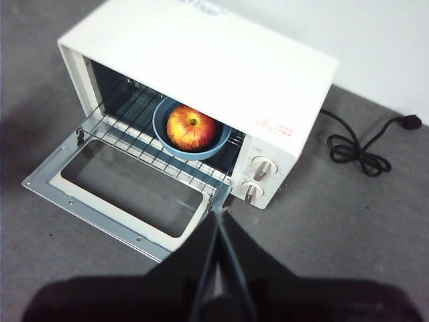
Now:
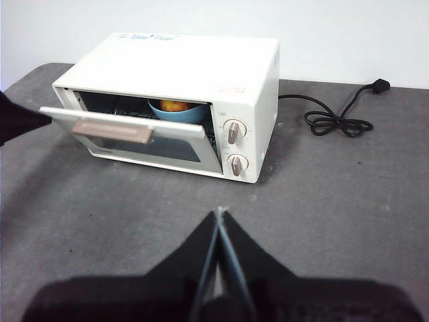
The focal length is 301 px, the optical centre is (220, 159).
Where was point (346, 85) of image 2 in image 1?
[377, 106]
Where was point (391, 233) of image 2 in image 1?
hidden
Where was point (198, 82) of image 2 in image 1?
[240, 102]
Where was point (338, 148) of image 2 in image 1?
[351, 184]
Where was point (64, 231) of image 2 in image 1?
[44, 208]
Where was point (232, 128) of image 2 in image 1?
[264, 169]
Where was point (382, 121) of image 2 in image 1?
[401, 164]
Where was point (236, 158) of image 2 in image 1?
[253, 188]
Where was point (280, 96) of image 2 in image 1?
hidden
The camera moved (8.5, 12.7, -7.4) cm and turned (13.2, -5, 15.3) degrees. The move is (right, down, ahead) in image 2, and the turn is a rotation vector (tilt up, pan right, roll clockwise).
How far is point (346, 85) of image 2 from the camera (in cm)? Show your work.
Match in image 1: (377, 106)
Lens distortion: small
Without the rotation = (377, 106) rotated by (-13.2, 5, -15.3) degrees = (395, 131)
Parallax in x = 395 - 346 = 49 px
Pixels from centre = 395 - 220 = 175 px
Depth = (focal length × move right - pixels from centre × move ahead) / parallax = (301 × 8.5 - 175 × (-7.4)) / 49 = (2558.5 - (-1295)) / 49 = 3853.5 / 49 = 78.6 cm
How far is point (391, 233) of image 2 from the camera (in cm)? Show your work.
Match in image 1: hidden, so can't triangulate
Depth ≈ 48.4 cm
